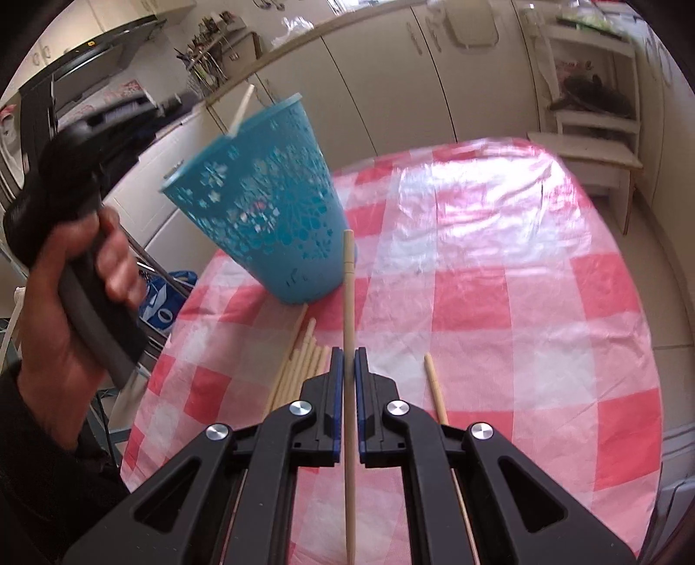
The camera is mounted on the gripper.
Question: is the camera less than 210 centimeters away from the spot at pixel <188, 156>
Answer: yes

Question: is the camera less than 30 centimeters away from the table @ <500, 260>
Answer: yes

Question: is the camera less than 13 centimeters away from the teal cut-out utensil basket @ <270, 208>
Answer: no

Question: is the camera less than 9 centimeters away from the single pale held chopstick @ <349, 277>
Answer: no

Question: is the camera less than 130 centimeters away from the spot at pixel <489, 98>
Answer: yes

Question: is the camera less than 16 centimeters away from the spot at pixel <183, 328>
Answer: no

